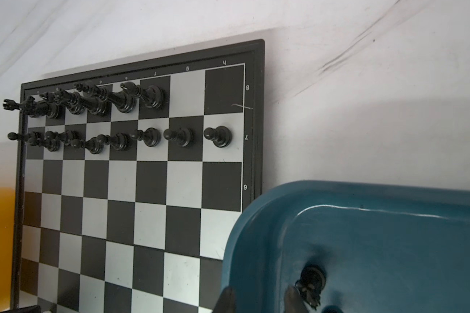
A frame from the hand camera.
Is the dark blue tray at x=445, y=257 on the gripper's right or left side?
I'm going with right.

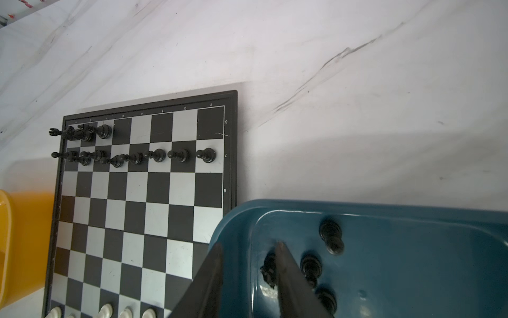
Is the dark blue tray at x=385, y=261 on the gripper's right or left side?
I'm going with right.

